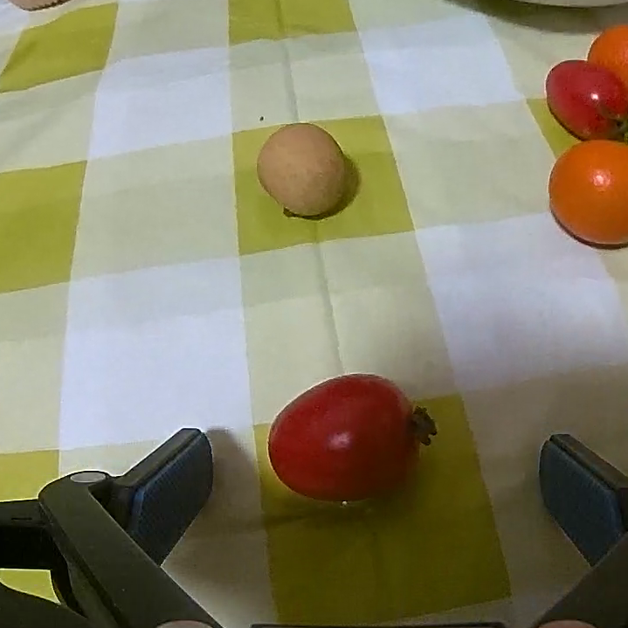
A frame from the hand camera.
Judging by the image, how wide do you think the red fruit at (349, 438) is in centimeters? Return JSON.
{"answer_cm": 3.1}
